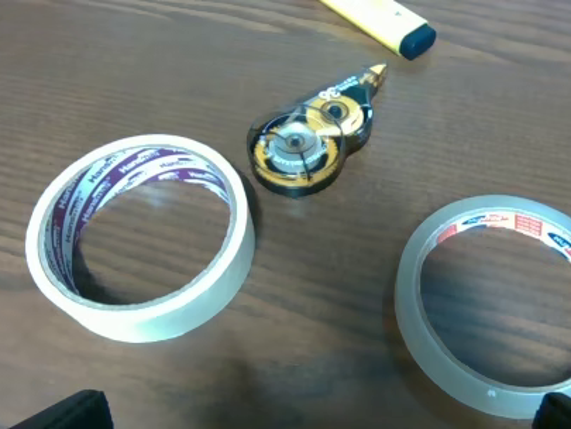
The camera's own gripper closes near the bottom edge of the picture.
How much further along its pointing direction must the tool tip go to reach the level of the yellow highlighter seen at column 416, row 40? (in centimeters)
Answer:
21.7 centimeters.
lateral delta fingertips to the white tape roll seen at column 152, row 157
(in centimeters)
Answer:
Left by 7.6 centimeters.
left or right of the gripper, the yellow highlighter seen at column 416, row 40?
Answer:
Right.
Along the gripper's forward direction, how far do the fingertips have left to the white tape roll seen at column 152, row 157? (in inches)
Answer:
5.5 inches.
